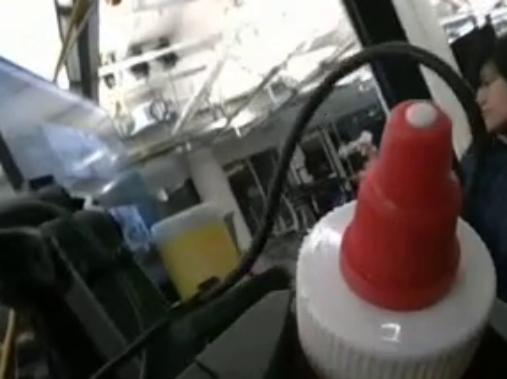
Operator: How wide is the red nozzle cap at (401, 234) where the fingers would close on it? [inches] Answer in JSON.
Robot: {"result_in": 0.5}
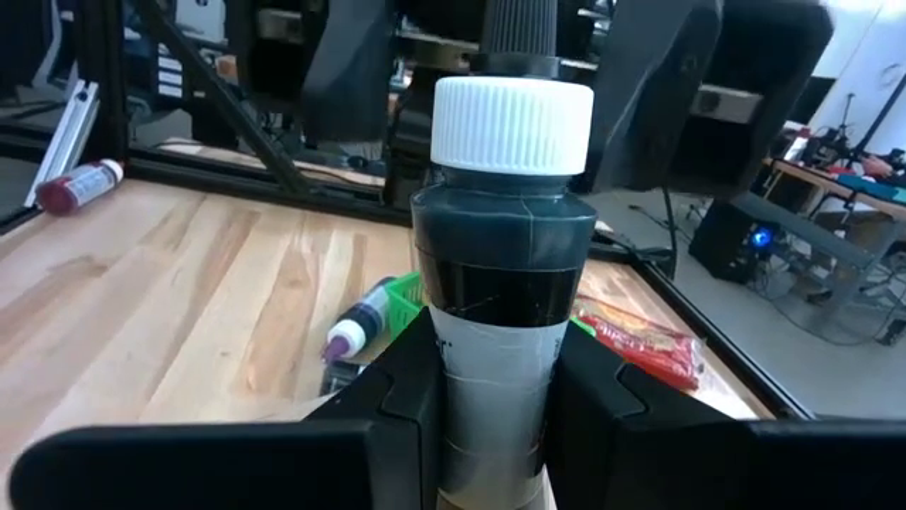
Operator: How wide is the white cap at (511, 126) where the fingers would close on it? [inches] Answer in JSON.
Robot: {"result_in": 0.6}
